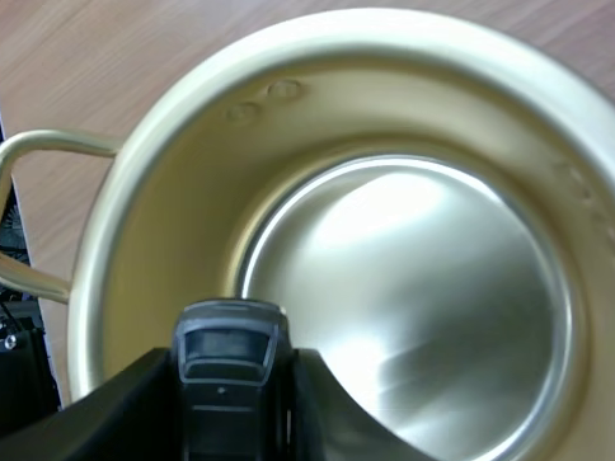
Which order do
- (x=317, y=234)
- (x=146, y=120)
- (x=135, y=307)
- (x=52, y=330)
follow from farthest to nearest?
(x=52, y=330) → (x=317, y=234) → (x=135, y=307) → (x=146, y=120)

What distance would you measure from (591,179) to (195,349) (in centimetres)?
8.7

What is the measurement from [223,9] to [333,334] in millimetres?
150

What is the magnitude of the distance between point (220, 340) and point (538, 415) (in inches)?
4.34

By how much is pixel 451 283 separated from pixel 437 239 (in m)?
0.02

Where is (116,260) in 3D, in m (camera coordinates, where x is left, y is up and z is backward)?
(0.063, -0.010, -0.159)

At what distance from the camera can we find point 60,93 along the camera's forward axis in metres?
0.26

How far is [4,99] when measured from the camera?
0.28 m

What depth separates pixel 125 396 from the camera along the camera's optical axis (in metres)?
0.09

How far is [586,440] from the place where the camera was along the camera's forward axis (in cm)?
14.4

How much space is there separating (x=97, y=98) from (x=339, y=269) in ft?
0.53

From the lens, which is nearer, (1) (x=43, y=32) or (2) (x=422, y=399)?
(2) (x=422, y=399)

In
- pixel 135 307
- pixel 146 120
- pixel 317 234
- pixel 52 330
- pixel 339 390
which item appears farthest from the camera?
pixel 52 330

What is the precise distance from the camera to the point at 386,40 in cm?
11.4

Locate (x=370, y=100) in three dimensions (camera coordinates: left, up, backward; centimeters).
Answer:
(-1.8, 3.7, -14.3)

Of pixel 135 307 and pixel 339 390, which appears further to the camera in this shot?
pixel 135 307

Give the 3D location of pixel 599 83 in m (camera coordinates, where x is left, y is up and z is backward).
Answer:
(-0.090, 0.046, -0.155)

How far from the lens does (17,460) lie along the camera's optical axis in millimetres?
63

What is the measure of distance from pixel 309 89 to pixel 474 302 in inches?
3.46

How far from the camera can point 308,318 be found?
190mm

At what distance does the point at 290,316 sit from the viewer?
0.634 ft

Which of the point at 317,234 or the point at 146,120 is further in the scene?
the point at 317,234

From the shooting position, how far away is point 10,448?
67 millimetres
